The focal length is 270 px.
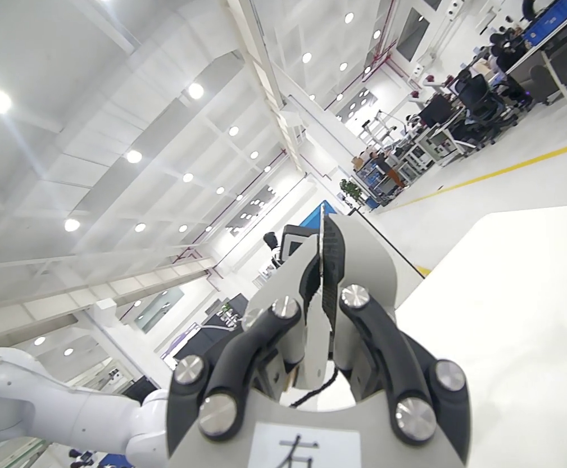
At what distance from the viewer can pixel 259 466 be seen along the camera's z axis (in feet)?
0.191

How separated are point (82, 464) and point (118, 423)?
5599mm

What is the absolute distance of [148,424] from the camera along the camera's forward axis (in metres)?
0.473

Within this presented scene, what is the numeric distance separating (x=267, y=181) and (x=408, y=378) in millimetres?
7162

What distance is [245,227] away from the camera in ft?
23.443

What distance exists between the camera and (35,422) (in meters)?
0.436

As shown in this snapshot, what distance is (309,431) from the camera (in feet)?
0.208

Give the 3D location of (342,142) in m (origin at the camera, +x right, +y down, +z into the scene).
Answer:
(1.293, -2.031, 5.726)

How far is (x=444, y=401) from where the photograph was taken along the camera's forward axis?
6.8cm

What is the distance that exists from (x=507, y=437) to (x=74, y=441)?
25.45 inches

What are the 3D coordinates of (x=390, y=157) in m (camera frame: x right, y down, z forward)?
(2.381, -1.727, 5.739)

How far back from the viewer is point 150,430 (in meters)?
0.468

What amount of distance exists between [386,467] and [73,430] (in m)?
0.626

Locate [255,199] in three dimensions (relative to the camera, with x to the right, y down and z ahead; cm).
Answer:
(-70.3, -95.1, 711.1)

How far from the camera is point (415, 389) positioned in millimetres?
67

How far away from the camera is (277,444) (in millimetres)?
62
